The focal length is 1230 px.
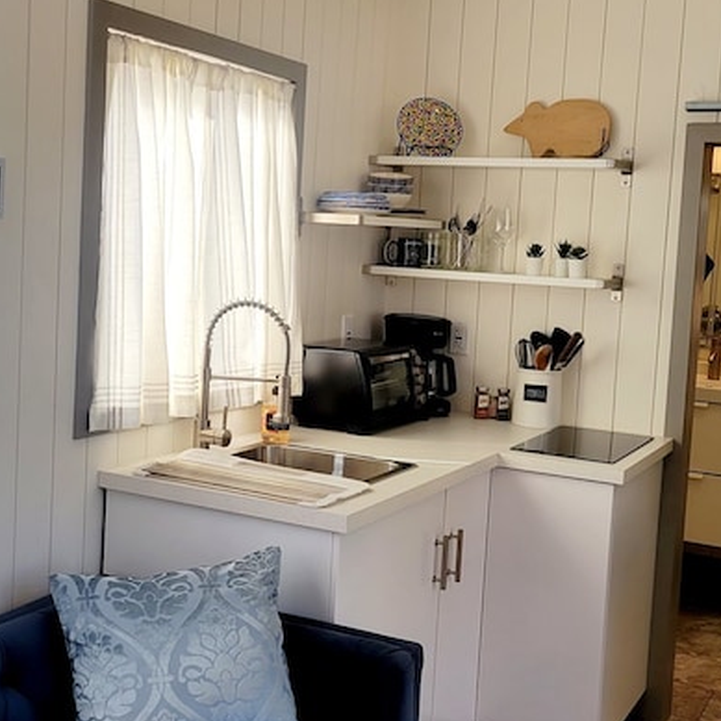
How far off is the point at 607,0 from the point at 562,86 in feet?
0.94

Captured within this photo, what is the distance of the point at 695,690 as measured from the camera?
4.25m

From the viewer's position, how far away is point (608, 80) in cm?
386

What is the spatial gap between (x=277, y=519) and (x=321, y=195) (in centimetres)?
133

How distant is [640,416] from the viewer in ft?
12.8

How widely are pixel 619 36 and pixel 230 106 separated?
134cm

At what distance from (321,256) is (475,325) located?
2.04ft

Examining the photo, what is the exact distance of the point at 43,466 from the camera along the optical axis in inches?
106

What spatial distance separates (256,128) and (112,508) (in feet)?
3.69

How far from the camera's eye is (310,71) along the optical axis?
361 centimetres

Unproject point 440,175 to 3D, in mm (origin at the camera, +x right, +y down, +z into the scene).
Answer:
(265, -620, 4129)

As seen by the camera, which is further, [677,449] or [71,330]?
[677,449]

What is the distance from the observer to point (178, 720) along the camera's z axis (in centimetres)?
231

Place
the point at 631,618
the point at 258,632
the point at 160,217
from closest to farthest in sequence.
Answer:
the point at 258,632 < the point at 160,217 < the point at 631,618

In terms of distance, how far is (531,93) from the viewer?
13.0ft

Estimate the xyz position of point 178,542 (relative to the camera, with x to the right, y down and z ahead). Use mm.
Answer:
(-420, 420, 2831)

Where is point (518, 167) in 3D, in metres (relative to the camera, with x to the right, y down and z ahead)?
(0.49, -0.61, 3.91)

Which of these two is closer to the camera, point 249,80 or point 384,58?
point 249,80

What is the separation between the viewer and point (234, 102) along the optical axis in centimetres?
322

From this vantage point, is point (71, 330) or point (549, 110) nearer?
point (71, 330)

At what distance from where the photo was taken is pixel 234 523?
109 inches

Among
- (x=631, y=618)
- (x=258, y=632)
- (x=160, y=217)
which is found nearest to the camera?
(x=258, y=632)

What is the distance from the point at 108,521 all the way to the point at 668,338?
6.08 feet
